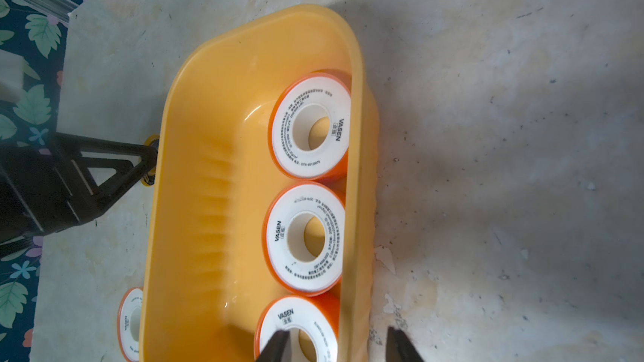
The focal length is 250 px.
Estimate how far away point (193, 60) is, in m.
0.171
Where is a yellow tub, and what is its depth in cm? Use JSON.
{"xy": [210, 285], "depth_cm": 21.0}
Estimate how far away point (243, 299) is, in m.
0.217
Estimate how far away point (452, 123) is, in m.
0.158
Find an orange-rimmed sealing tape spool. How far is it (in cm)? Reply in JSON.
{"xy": [315, 100], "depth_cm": 17.2}
